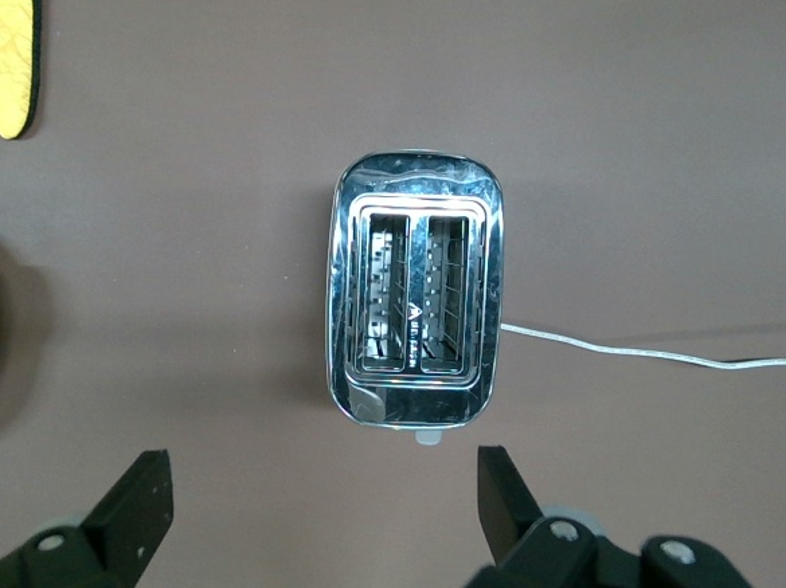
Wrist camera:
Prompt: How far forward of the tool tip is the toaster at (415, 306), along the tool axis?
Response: ~30.3 centimetres

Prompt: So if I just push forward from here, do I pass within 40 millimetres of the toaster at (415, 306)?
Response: no

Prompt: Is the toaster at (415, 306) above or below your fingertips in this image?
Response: above

